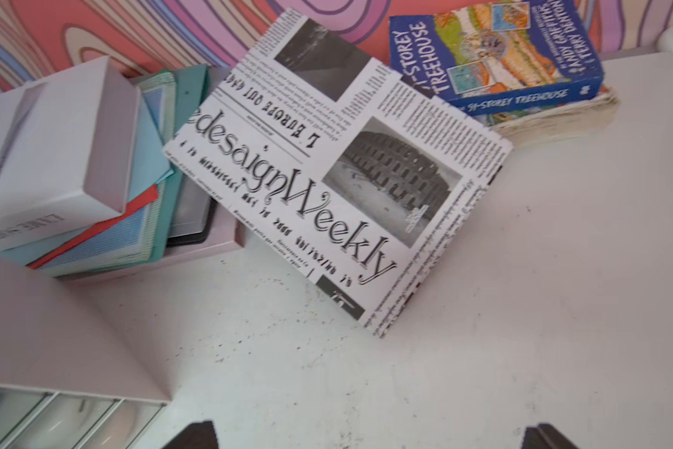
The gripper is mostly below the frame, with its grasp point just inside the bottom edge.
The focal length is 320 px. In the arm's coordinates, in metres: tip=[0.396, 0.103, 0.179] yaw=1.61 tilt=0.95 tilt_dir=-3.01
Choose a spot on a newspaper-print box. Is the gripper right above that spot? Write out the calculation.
Newspaper-print box: pixel (330, 175)
Going straight down, the gripper lands at: (403, 442)
Error right in the picture ≈ -0.054 m
Error up in the picture ≈ 0.188 m
Picture right, in the arm's axes = (cos(yaw), sin(yaw)) = (cos(1.61), sin(1.61)) = (-0.039, 0.999)
Picture up, in the arm's axes = (-sin(yaw), cos(yaw)) = (-0.999, -0.039)
Move = error right * picture right + error up * picture up = -0.054 * (-0.039, 0.999) + 0.188 * (-0.999, -0.039) = (-0.186, -0.061) m
Goal = tip + move = (0.396, 0.103) + (-0.186, -0.061) = (0.210, 0.042) m
Length of the move = sqrt((-0.186)^2 + (-0.061)^2) = 0.196 m
Lined up (within 0.02 m)? 0.196 >= 0.02, so no
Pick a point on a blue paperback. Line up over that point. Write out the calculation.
Blue paperback: pixel (497, 56)
Going straight down, the gripper lands at: (403, 442)
Error right in the picture ≈ 0.109 m
Error up in the picture ≈ 0.333 m
Picture right, in the arm's axes = (cos(yaw), sin(yaw)) = (cos(1.61), sin(1.61)) = (-0.039, 0.999)
Picture up, in the arm's axes = (-sin(yaw), cos(yaw)) = (-0.999, -0.039)
Move = error right * picture right + error up * picture up = 0.109 * (-0.039, 0.999) + 0.333 * (-0.999, -0.039) = (-0.337, 0.096) m
Goal = tip + move = (0.396, 0.103) + (-0.337, 0.096) = (0.059, 0.199) m
Length of the move = sqrt((-0.337)^2 + 0.096^2) = 0.350 m
Lined up before the move (within 0.02 m)? 0.350 >= 0.02, so no
